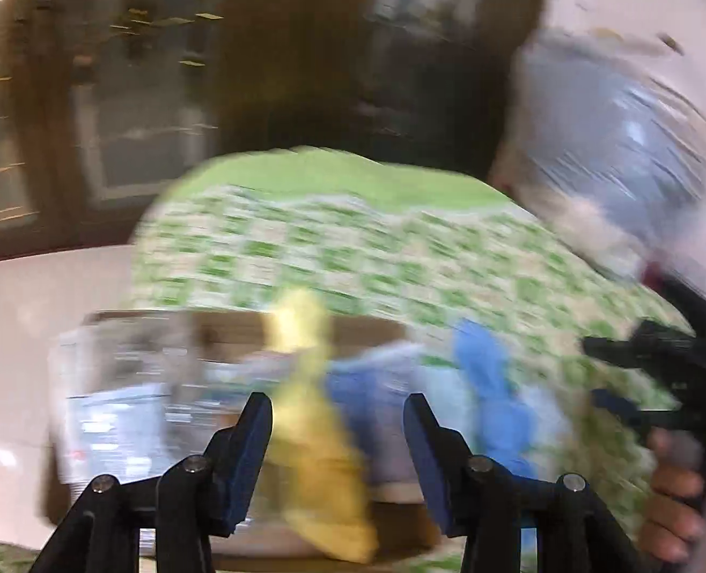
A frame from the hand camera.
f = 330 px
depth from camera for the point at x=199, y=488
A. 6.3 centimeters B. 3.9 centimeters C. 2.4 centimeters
A.
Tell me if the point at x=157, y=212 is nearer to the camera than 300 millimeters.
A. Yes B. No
B.
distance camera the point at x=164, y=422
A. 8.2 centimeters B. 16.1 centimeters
B.
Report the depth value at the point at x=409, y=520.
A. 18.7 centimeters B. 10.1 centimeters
A.
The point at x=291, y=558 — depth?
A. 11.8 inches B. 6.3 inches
B.
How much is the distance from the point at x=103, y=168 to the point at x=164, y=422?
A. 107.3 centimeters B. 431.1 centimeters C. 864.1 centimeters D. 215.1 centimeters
A.
